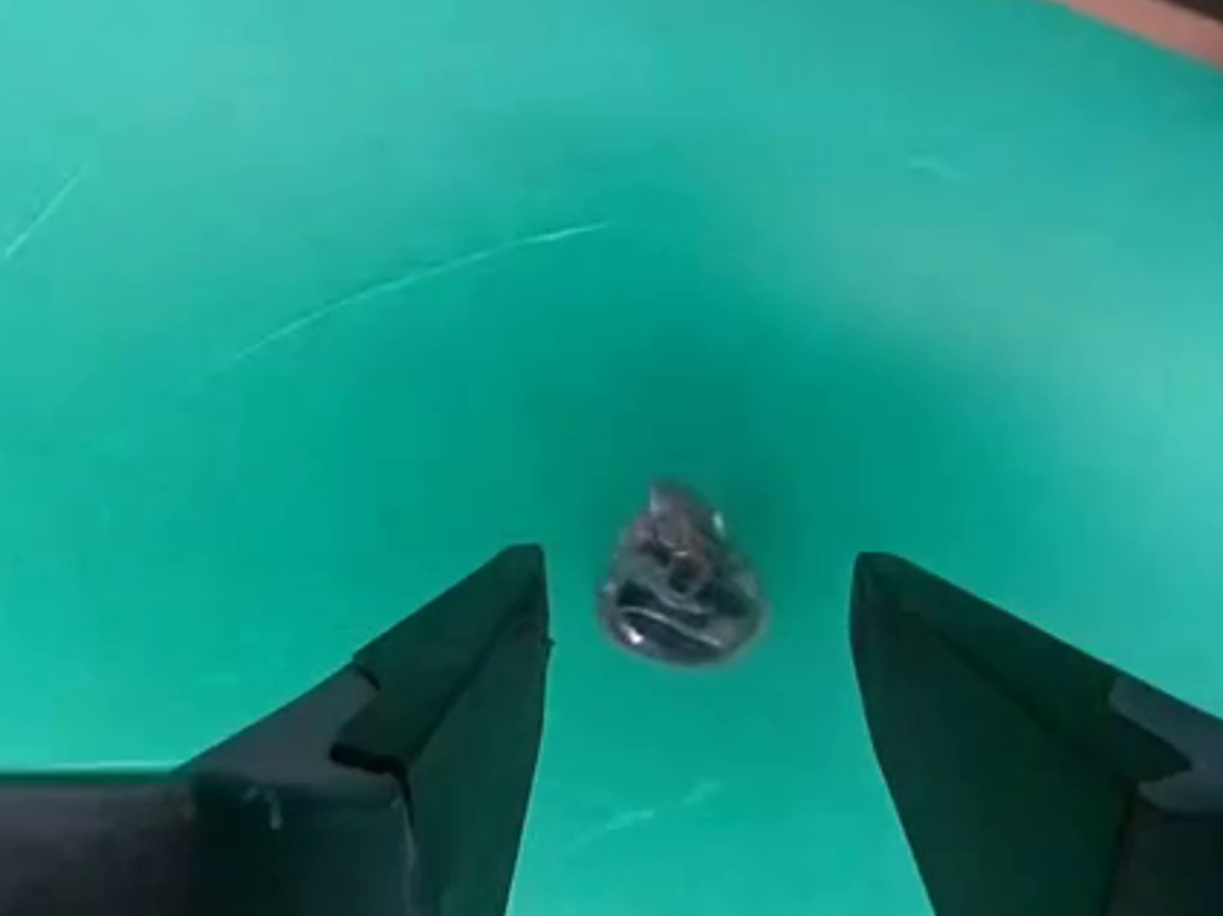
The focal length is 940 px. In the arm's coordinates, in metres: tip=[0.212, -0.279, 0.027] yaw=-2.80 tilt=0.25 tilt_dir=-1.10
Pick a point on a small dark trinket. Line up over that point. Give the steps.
Small dark trinket: pixel (680, 590)
Where the gripper would land: (699, 552)
Error right in the image ≈ -0.002 m
Error up in the image ≈ -0.006 m
Image right, in the arm's axes = (cos(yaw), sin(yaw)) = (cos(-2.80), sin(-2.80)) = (-0.942, -0.335)
Image up, in the arm's axes = (-sin(yaw), cos(yaw)) = (0.335, -0.942)
Move = error right · image right + error up · image up = -0.002 · (-0.942, -0.335) + (-0.006) · (0.335, -0.942) = (0.000, 0.006) m
Target = tip + move = (0.212, -0.279) + (0.000, 0.006) = (0.212, -0.273) m
Distance to move = √(0.000² + 0.006²) = 0.006 m
Lined up before moving (within 0.02 m)? 0.006 < 0.02, so yes
